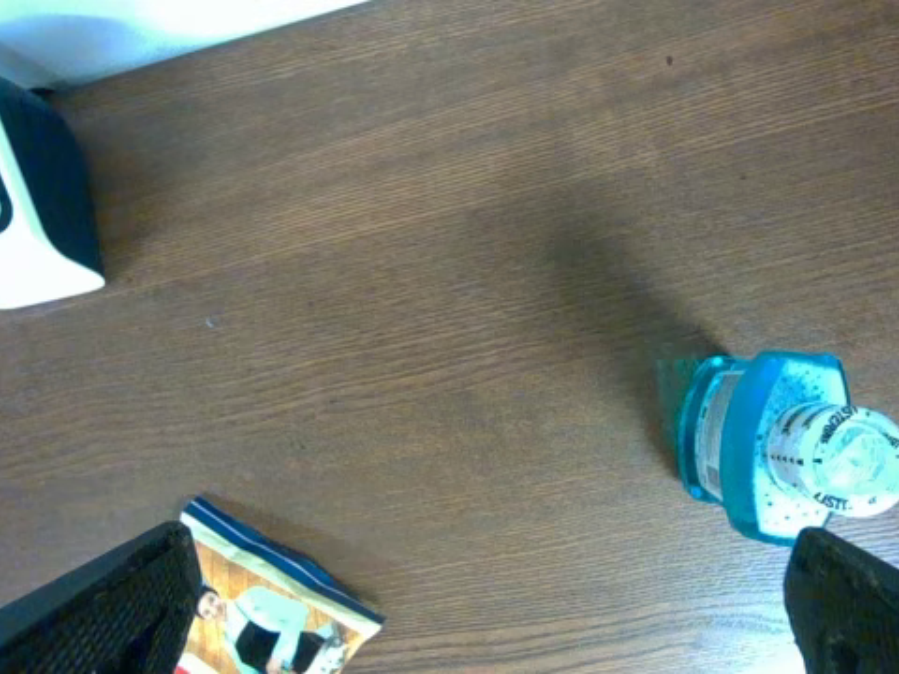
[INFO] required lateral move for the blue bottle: right
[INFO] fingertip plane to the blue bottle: 3.1 inches
